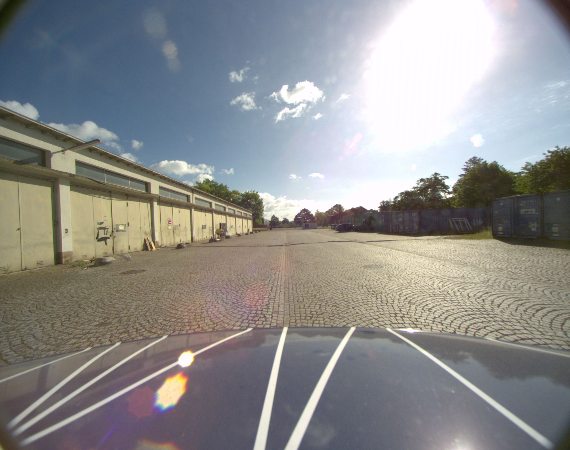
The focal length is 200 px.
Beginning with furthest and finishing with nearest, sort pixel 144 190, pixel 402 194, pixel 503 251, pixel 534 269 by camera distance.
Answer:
pixel 402 194 > pixel 144 190 > pixel 503 251 > pixel 534 269

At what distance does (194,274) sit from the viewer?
23.0 ft

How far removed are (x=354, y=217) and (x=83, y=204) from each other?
3740cm

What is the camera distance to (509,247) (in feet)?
32.6

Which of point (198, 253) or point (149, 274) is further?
point (198, 253)

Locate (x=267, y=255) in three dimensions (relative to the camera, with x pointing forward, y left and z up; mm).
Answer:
(11376, 1085, -1596)

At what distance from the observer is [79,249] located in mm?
9426

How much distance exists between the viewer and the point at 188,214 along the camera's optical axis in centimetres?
1989

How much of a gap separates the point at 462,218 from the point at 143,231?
93.2 ft

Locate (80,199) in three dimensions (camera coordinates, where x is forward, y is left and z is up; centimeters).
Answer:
(958, 983, 131)

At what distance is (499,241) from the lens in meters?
12.0

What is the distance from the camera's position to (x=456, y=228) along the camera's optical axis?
20390 millimetres

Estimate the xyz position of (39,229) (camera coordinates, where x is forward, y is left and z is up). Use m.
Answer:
(7.93, 9.78, -0.08)

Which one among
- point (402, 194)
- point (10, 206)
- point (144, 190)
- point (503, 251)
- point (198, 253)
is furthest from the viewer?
point (402, 194)

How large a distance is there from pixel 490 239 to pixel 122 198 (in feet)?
76.5

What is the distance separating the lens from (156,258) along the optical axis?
10.8 m

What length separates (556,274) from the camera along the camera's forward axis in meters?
5.47

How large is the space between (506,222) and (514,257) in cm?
690

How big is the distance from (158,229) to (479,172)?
54568 millimetres

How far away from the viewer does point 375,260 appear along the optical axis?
27.5ft

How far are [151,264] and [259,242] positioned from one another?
39.9 feet

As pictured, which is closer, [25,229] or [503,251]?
[25,229]
